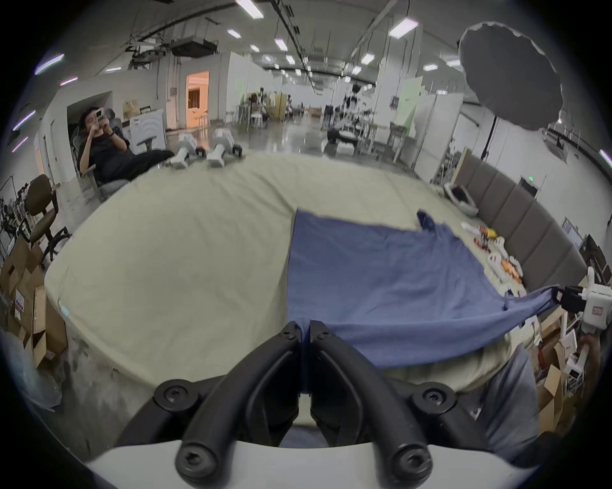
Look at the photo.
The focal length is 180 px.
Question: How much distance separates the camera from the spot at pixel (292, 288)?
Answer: The camera sees the spot at pixel (292, 288) at a depth of 317 millimeters.

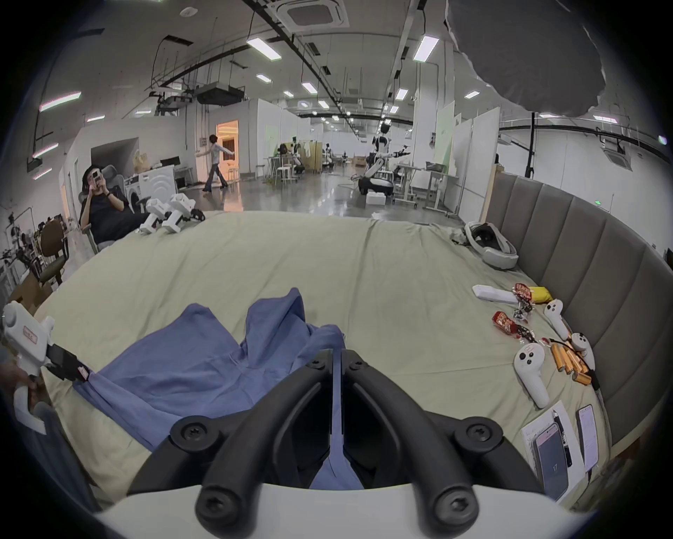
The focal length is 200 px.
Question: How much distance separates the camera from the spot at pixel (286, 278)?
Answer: The camera sees the spot at pixel (286, 278) at a depth of 464 millimeters.

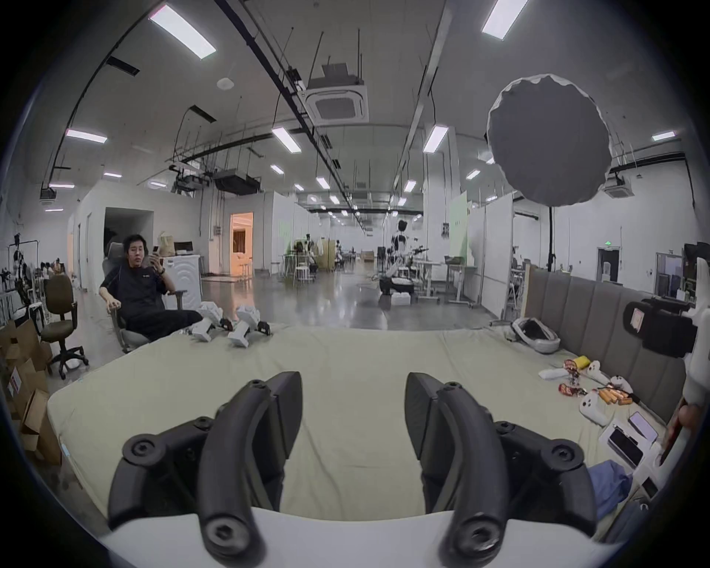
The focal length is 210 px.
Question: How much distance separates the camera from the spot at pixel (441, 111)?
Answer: The camera sees the spot at pixel (441, 111) at a depth of 4015 millimeters.

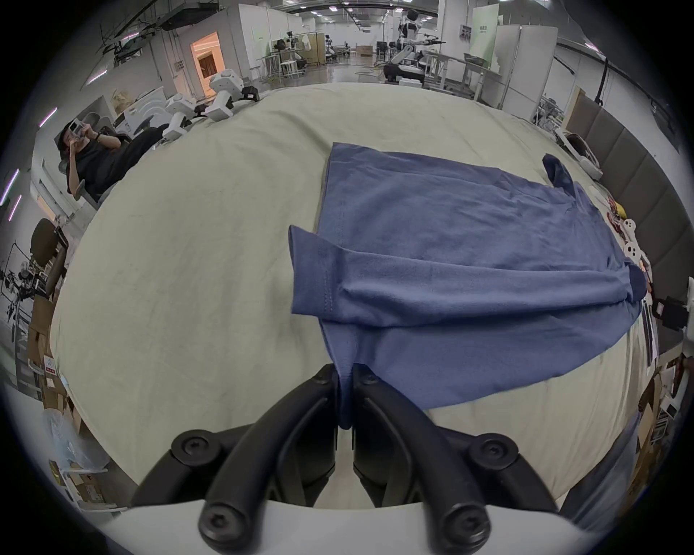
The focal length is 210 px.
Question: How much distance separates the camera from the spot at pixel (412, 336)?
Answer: The camera sees the spot at pixel (412, 336) at a depth of 135 millimeters.

